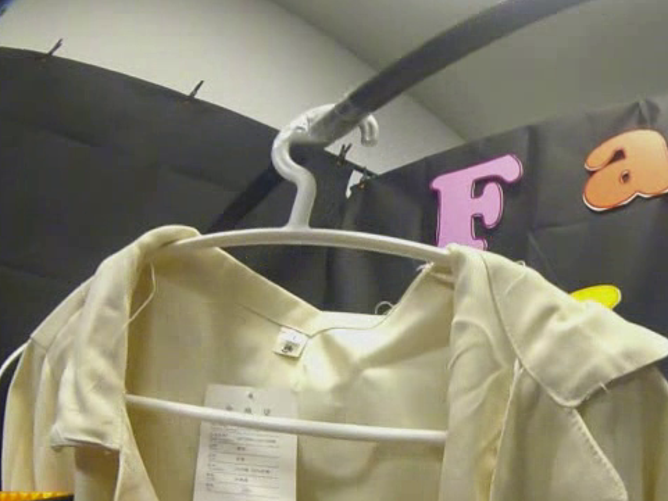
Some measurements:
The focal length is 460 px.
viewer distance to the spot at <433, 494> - 6 in
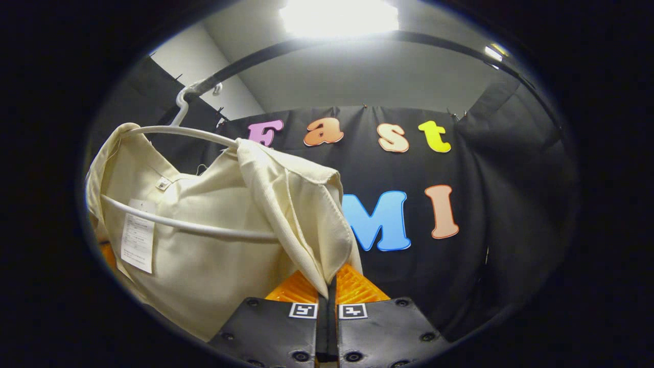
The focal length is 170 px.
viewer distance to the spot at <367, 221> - 26 in
